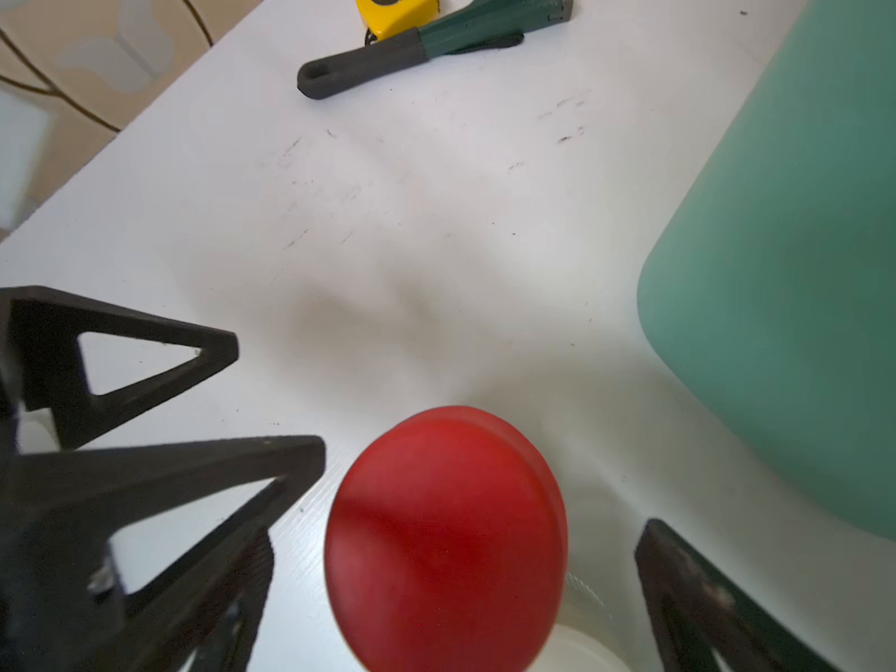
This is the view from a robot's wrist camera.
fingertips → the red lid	0.3 centimetres.
